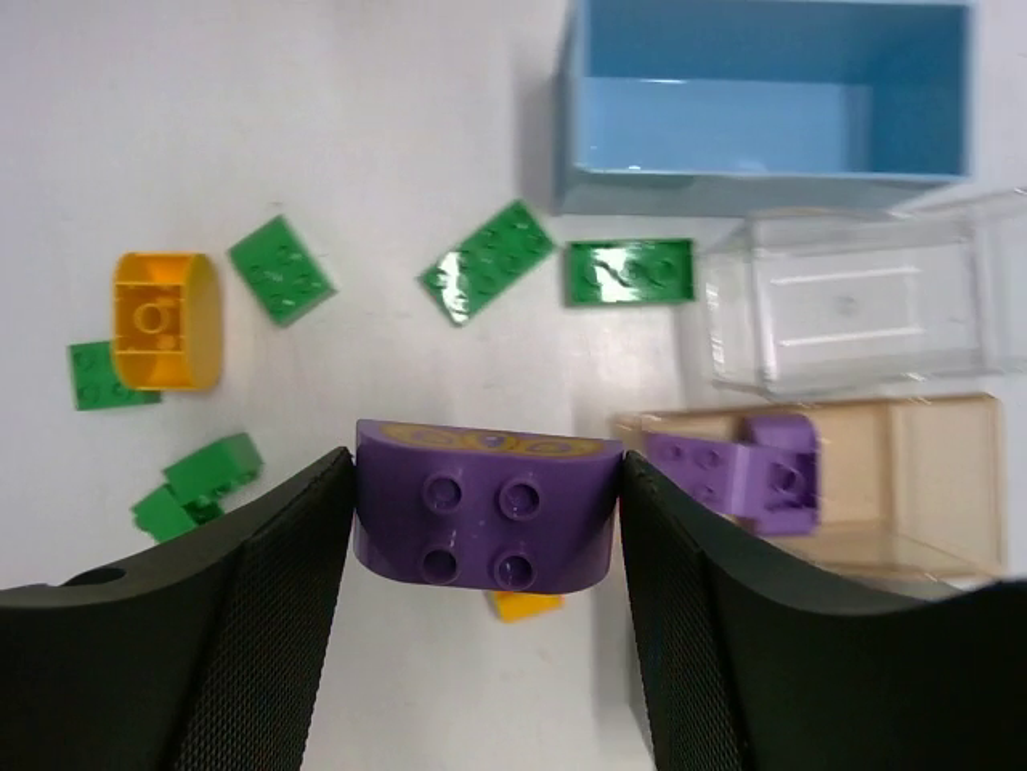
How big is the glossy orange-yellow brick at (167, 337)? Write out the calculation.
Real span ≈ 6.3 cm
Endpoints: (167, 254), (167, 389)
Span in pixels = 389 - 254 = 135 px
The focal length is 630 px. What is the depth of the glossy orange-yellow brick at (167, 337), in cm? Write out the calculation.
Distance = focal length * real span / span in pixels = 630 * 6.3 / 135 = 29.4 cm
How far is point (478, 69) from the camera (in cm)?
31.7
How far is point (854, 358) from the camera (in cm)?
33.1
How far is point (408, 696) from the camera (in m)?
0.323
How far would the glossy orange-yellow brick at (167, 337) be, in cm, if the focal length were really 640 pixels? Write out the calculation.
Distance = focal length * real span / span in pixels = 640 * 6.3 / 135 = 29.9 cm
